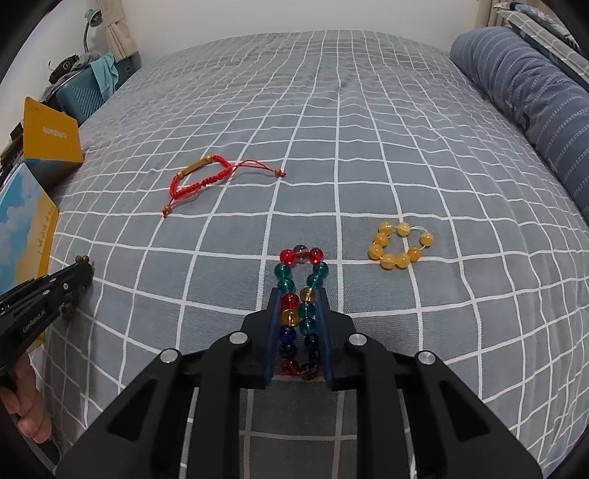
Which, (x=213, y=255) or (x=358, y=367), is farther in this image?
(x=213, y=255)

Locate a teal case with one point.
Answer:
[88, 91]

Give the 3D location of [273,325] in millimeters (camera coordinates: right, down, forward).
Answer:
(-10, 32, 81)

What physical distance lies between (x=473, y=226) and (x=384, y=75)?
47.5 cm

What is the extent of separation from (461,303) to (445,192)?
4.25 inches

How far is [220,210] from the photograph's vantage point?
6.86 inches

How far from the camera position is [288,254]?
0.141 m

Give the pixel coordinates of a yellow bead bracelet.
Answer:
(399, 244)

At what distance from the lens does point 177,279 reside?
0.139 m

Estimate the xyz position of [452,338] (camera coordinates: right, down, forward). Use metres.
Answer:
(0.096, 0.063, 0.110)

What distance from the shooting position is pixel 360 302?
129 mm

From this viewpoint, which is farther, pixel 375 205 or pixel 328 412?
pixel 375 205

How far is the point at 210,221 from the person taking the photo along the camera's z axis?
167mm

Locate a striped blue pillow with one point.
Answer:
(534, 84)

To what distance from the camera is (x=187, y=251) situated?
5.97 inches

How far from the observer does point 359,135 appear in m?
0.239

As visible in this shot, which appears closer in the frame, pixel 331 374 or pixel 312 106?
pixel 331 374

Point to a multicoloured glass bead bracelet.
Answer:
[302, 280]

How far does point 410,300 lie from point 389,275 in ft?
0.072

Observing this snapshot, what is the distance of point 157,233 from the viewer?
163mm

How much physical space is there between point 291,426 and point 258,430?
1.9cm
